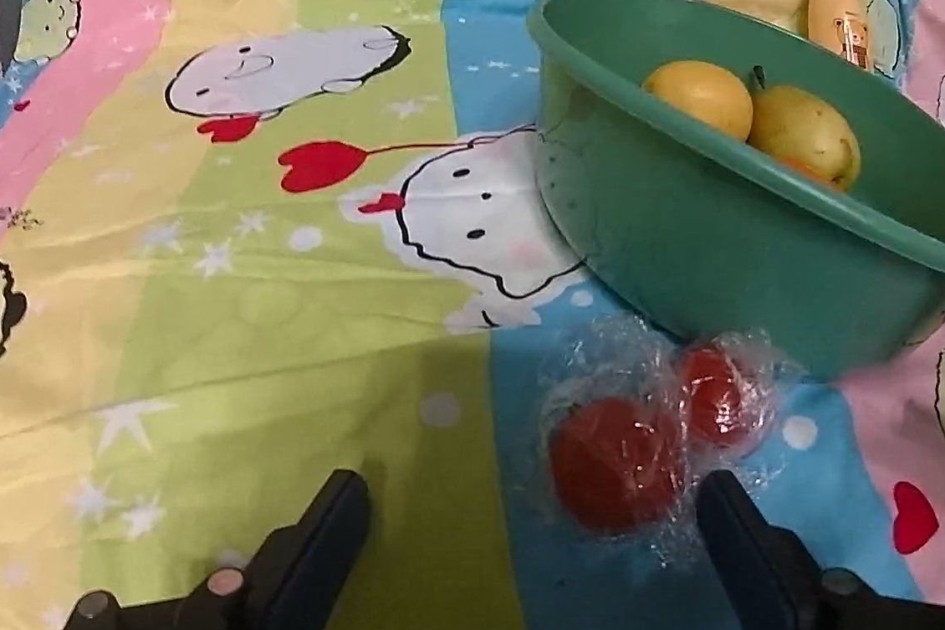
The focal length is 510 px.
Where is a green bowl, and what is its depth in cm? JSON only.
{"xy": [704, 232], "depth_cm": 11.9}
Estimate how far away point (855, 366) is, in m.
0.14
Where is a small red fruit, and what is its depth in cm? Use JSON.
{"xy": [615, 458], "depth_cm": 11.1}
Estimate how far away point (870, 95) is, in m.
0.21
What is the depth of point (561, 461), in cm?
11.8
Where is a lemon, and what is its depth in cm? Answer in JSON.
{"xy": [699, 88], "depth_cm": 21.2}
